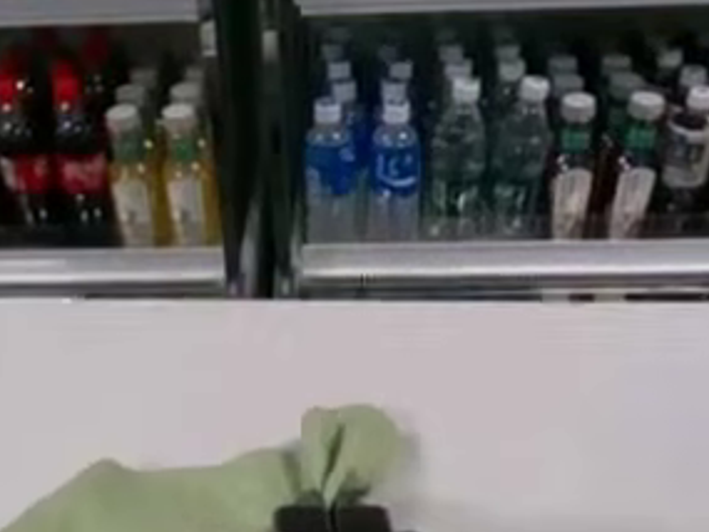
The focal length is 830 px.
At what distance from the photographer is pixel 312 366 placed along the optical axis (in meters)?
0.27

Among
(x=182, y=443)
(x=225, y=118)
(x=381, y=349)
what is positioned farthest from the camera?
(x=225, y=118)

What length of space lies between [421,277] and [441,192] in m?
0.11

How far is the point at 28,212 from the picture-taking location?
1.06m

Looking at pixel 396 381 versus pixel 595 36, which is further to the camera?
pixel 595 36

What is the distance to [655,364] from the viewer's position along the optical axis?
27.4 centimetres

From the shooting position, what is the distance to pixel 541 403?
25.8 cm

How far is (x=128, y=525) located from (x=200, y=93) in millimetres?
885

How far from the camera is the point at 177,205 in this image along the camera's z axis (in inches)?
41.44

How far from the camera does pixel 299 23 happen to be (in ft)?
3.11

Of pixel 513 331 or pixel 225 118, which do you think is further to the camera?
pixel 225 118

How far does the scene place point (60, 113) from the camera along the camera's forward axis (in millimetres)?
1005

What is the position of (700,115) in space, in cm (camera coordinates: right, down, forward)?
(40.0, -17.2, 100.1)

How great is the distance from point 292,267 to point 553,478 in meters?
0.81

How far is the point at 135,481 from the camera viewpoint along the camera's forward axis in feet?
0.74

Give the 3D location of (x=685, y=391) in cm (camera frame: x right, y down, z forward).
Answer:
(10.4, 4.0, 26.3)

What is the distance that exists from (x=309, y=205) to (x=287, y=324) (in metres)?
0.75

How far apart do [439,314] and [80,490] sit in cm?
13.7

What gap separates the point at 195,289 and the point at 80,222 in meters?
0.19

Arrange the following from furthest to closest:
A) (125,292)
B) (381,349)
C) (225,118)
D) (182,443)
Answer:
1. (125,292)
2. (225,118)
3. (381,349)
4. (182,443)

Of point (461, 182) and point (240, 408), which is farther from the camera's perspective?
point (461, 182)

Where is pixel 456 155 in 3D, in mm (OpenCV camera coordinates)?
(121, -132, 1027)

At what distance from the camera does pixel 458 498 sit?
0.737 feet
